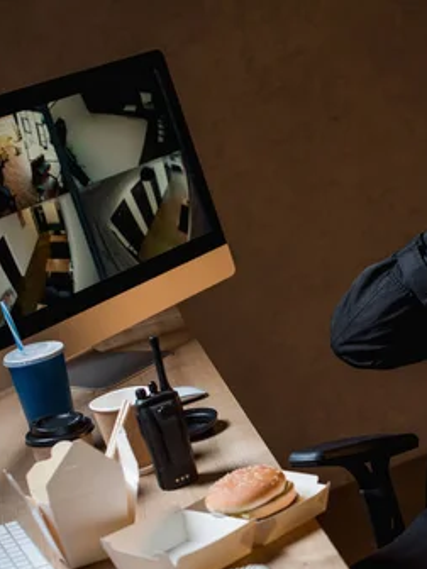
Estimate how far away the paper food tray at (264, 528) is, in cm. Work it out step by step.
Opposite edges: (189, 508), (328, 486)
True size ~ 19.3 cm
Apparent size = sqrt((328 - 189)**2 + (508 - 486)**2) = 141 px
Focal length ~ 1170 px
Depth = focal length * true size / apparent size = 1170 * 19.3 / 141 = 160.1 cm
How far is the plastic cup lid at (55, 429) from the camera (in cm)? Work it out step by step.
Opposite edges: (25, 437), (91, 420)
True size ~ 11.9 cm
Apparent size = sqrt((91 - 25)**2 + (437 - 420)**2) = 68 px
Depth = focal length * true size / apparent size = 1170 * 11.9 / 68 = 204.8 cm
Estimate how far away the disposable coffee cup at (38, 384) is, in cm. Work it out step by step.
Opposite edges: (29, 343), (56, 415)
True size ~ 13.9 cm
Apparent size = sqrt((56 - 29)**2 + (415 - 343)**2) = 77 px
Depth = focal length * true size / apparent size = 1170 * 13.9 / 77 = 211.2 cm
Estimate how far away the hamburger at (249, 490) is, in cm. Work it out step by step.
Opposite edges: (204, 505), (291, 483)
True size ~ 12.2 cm
Apparent size = sqrt((291 - 204)**2 + (505 - 483)**2) = 90 px
Depth = focal length * true size / apparent size = 1170 * 12.2 / 90 = 158.6 cm
